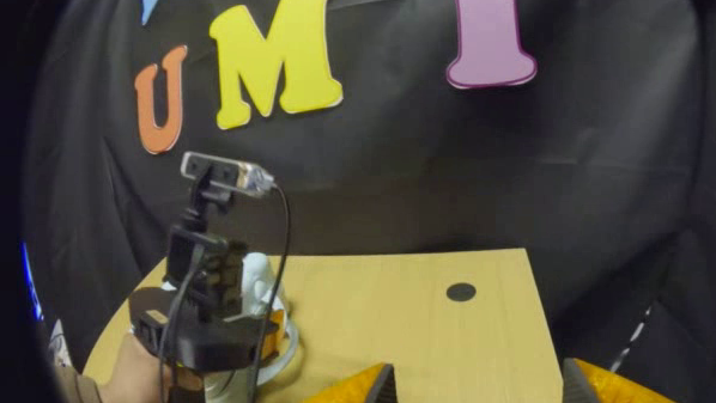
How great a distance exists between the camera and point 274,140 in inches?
32.51

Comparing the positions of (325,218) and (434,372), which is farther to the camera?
(325,218)

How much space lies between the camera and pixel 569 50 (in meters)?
0.62

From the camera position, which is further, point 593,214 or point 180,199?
point 180,199

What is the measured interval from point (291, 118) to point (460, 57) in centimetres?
36.0

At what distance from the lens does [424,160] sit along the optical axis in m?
0.76

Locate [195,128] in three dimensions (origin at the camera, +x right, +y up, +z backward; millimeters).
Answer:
(-395, 198, -865)

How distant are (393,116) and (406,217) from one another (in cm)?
23.6

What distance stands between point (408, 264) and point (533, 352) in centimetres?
36.6

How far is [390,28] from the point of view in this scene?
679mm

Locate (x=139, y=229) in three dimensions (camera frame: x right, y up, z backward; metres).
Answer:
(-0.663, -0.067, -1.033)

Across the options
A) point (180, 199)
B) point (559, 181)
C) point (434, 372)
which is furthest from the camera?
point (180, 199)

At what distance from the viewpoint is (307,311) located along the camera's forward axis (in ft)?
2.45

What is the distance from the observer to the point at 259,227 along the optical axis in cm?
90.2

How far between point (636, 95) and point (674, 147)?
0.17m

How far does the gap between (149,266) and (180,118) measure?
519mm

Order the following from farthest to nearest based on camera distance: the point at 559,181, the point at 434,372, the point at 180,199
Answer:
the point at 180,199 → the point at 559,181 → the point at 434,372

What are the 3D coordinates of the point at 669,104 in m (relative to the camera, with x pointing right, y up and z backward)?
(0.600, 0.249, -0.588)

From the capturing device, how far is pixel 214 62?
801 millimetres

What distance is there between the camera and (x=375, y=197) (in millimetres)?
811

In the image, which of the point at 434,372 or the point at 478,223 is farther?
the point at 478,223

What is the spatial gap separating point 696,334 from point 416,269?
26.50 inches

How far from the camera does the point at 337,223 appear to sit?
0.85 meters
